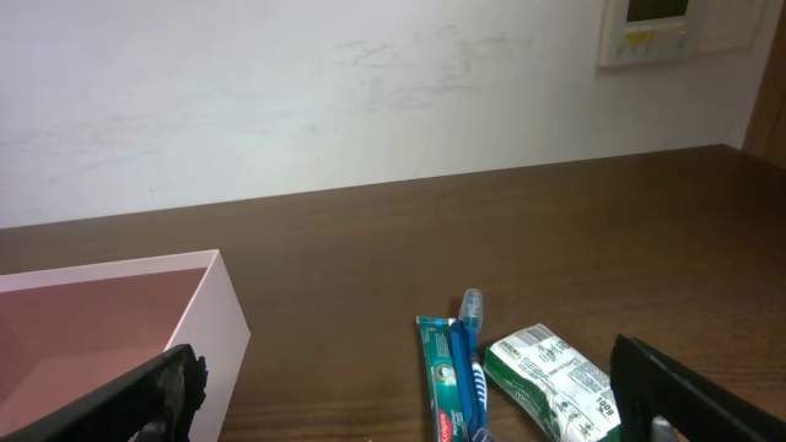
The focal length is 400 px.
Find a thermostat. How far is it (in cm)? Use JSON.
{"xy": [651, 32], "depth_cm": 53.6}
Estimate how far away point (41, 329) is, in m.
0.334
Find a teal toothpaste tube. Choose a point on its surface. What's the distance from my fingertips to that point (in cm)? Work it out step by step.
Where the fingertips would meet: at (388, 366), depth ≈ 9.5 cm
Teal toothpaste tube: at (435, 325), depth ≈ 32.8 cm
Ahead = object depth - fingertip depth = 32.8 - 9.5 = 23.3 cm
Right of the fingertips ≈ 3.8 cm
Down from the fingertips ≈ 5.3 cm
Total distance = sqrt(ahead^2 + right^2 + down^2) = sqrt(23.3^2 + 3.8^2 + 5.3^2) = 24.2 cm
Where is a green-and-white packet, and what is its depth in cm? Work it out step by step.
Position in the image: (558, 386)
Edges: (531, 415), (587, 360)
Apparent size = sqrt((587 - 531)^2 + (415 - 360)^2) = 78 px
Actual size ≈ 5.2 cm
Depth = focal length * actual size / apparent size = 400 * 5.2 / 78 = 26.7 cm
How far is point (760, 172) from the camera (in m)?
0.537
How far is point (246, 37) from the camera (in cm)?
52.0
